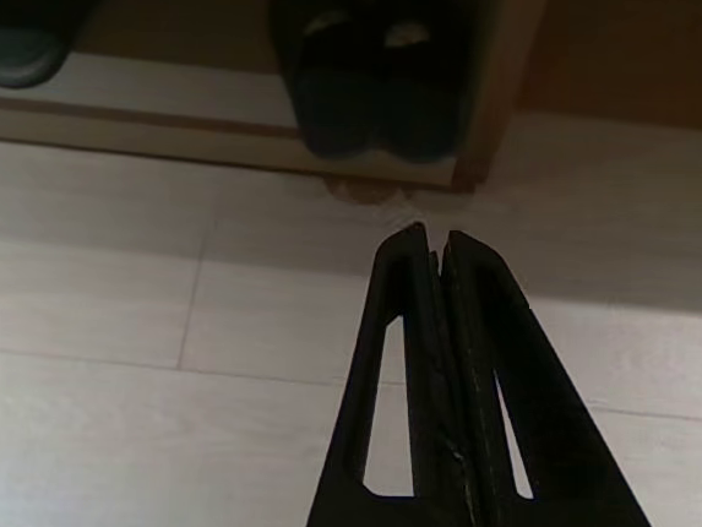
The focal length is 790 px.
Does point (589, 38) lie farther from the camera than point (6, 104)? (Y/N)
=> Y
